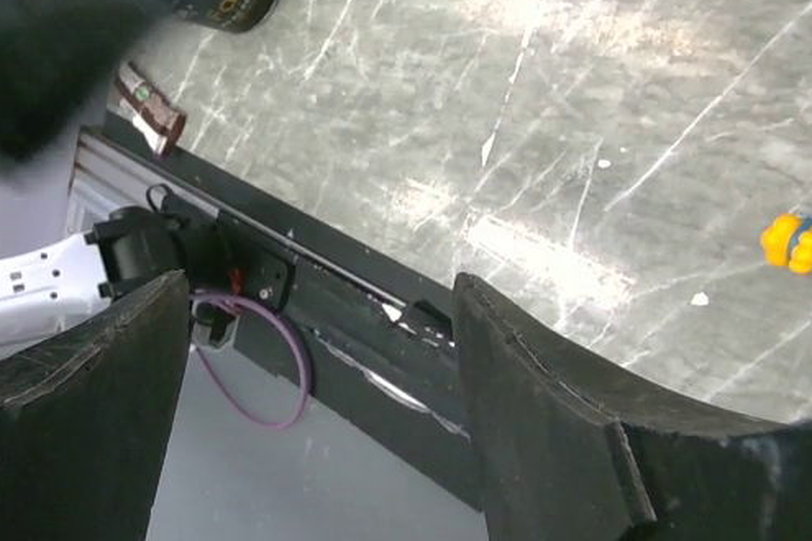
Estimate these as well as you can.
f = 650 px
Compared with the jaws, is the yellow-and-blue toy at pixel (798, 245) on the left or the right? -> For the yellow-and-blue toy at pixel (798, 245), it's right.
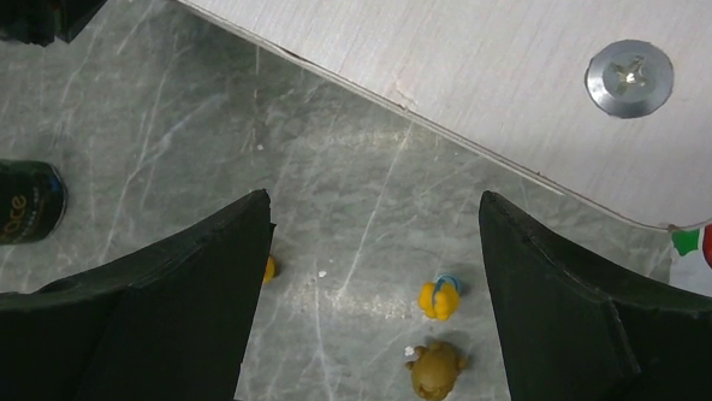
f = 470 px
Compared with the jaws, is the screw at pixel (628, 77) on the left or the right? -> For the screw at pixel (628, 77), it's right.
